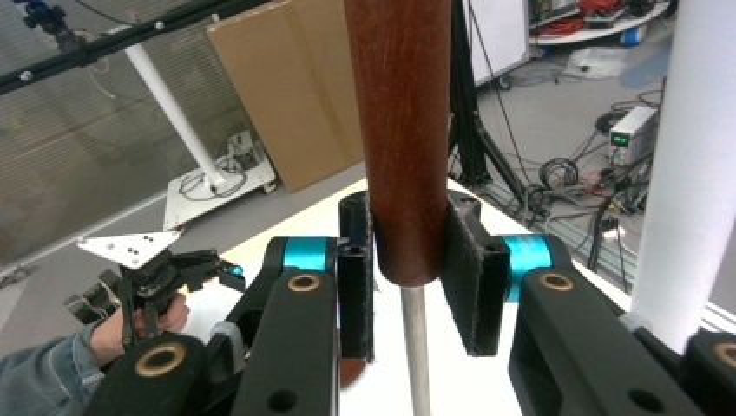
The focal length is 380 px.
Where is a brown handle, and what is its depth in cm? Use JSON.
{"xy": [396, 28], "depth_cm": 6.7}
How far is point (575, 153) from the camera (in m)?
1.656
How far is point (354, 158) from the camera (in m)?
2.108
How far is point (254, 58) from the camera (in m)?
1.694
